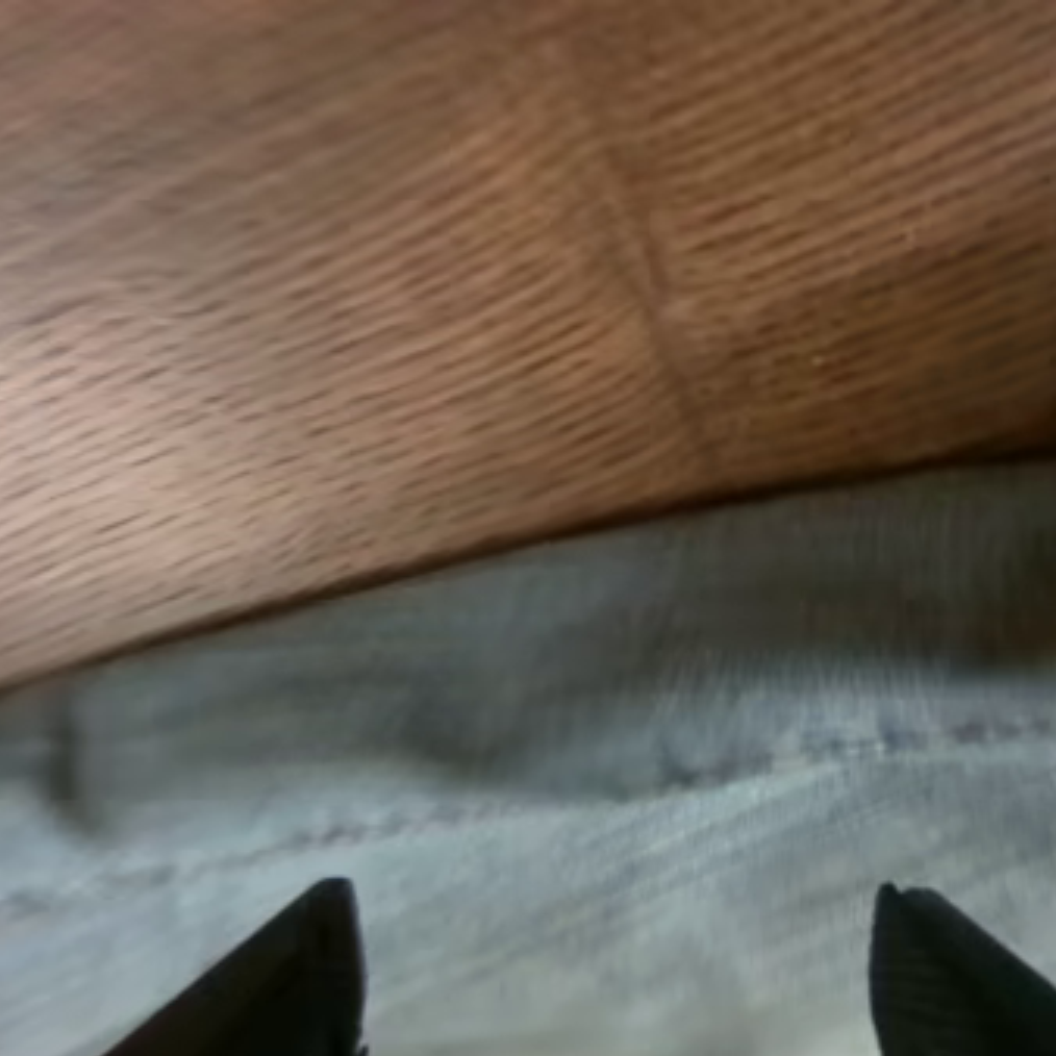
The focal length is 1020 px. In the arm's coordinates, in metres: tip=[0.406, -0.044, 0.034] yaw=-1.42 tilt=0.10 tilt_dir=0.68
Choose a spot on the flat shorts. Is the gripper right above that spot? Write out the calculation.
Flat shorts: pixel (682, 751)
Spot straight below the gripper: (657, 717)
Gap right in the picture ≈ 0.003 m
Gap up in the picture ≈ -0.006 m
Picture right, in the arm's axes = (cos(yaw), sin(yaw)) = (cos(-1.42), sin(-1.42)) = (0.150, -0.989)
Picture up, in the arm's axes = (-sin(yaw), cos(yaw)) = (0.989, 0.150)
Move = gap right × picture right + gap up × picture up = 0.003 × (0.150, -0.989) + (-0.006) × (0.989, 0.150) = (-0.005, -0.004) m
Goal = tip + move = (0.406, -0.044) + (-0.005, -0.004) = (0.401, -0.048) m
Distance to move = √((-0.005)² + (-0.004)²) = 0.006 m
Lined up (within 0.02 m)? 0.006 < 0.02, so yes
